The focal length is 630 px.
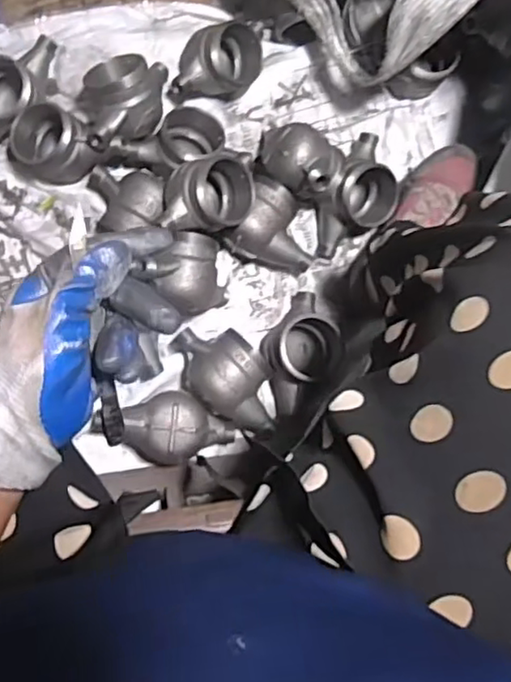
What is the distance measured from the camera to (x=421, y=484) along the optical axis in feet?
1.33

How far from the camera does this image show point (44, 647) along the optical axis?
9.19 inches

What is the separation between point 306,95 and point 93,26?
0.30m

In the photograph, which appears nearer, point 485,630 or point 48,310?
point 48,310

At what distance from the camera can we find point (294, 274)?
0.82 metres

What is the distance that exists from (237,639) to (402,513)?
182 mm

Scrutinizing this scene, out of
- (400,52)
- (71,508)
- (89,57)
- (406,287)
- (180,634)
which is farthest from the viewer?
(89,57)

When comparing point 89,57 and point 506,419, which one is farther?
point 89,57

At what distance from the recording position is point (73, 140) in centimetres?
71.0

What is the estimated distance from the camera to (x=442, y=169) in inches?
30.61

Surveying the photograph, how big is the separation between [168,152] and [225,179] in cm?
7.8

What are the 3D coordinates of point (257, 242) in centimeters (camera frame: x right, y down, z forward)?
(0.2, -11.9, 75.5)

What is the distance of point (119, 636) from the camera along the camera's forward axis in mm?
238

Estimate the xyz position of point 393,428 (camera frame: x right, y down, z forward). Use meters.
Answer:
(0.090, 0.057, 0.430)

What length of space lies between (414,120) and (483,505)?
2.045 feet

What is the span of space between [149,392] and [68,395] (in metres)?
0.45

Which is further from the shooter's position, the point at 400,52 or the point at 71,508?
the point at 400,52

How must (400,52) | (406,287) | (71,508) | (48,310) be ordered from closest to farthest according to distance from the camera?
(48,310)
(71,508)
(406,287)
(400,52)

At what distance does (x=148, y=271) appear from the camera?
665 mm

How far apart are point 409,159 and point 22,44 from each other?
0.54m

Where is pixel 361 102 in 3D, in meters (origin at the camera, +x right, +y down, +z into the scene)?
(0.146, -0.329, 0.857)

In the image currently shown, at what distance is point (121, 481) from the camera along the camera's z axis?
738 millimetres

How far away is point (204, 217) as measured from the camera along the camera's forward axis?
0.69 metres
